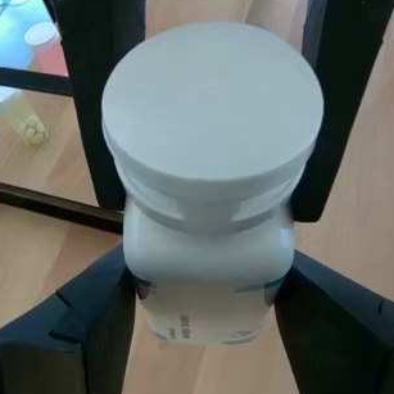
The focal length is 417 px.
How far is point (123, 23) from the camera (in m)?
0.09
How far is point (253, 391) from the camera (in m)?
0.28
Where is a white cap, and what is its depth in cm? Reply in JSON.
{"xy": [212, 101], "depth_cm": 6.7}
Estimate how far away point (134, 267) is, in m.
0.09
